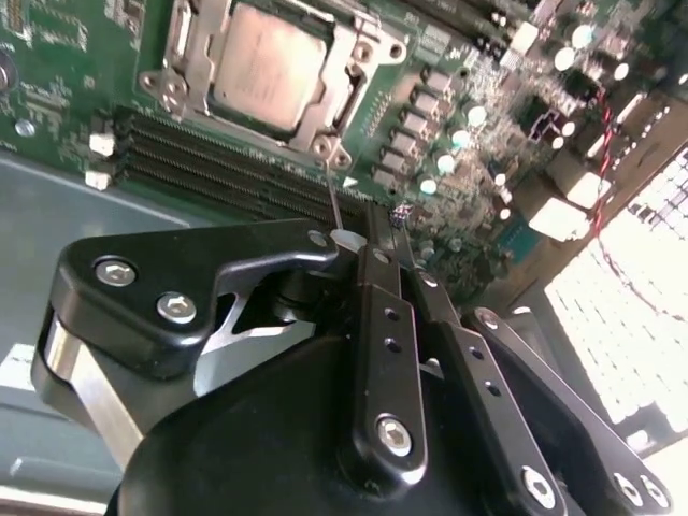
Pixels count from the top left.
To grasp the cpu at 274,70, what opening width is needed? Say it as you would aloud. four centimetres
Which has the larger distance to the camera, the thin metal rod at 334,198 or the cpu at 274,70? the thin metal rod
